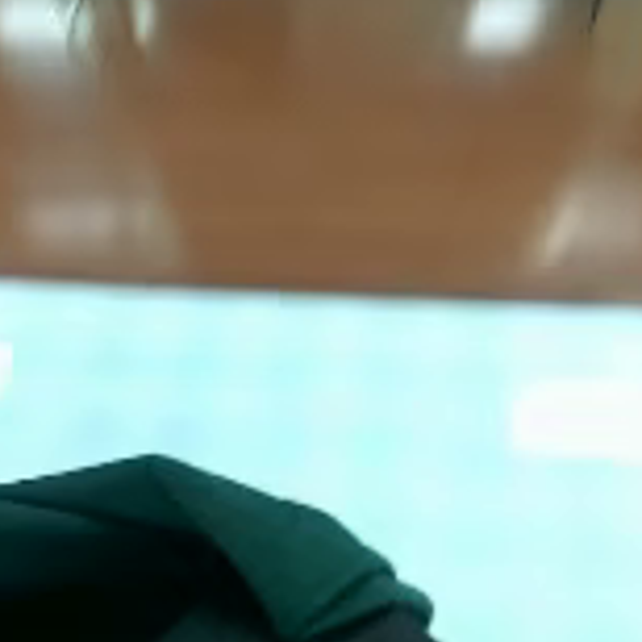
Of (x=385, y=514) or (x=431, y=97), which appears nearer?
(x=385, y=514)

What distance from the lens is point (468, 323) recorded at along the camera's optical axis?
0.841 meters

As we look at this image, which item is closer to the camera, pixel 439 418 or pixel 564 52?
pixel 439 418

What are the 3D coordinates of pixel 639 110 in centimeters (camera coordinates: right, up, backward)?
(33.4, 22.0, -103.6)

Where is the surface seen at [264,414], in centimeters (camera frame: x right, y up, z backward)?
(-4.6, -7.6, -77.4)

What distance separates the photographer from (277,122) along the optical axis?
103.1 centimetres

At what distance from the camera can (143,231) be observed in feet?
3.026

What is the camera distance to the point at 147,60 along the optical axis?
1.105 metres

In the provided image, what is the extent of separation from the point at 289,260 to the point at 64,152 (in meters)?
0.286

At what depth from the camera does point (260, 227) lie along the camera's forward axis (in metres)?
0.925

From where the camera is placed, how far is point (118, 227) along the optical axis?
0.926 m

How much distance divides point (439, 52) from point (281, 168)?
26.5cm

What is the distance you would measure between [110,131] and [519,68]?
0.453 m

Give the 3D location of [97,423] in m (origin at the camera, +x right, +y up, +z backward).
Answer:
(-0.182, -0.083, -0.770)

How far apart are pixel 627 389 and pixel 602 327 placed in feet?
0.228

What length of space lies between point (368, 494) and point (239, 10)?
0.688 m

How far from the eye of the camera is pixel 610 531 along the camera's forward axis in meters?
0.703

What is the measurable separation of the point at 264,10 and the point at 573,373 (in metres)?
0.620

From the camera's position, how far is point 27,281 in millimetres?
879

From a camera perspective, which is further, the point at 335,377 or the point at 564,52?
the point at 564,52

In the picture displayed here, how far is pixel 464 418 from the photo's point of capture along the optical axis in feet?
2.529
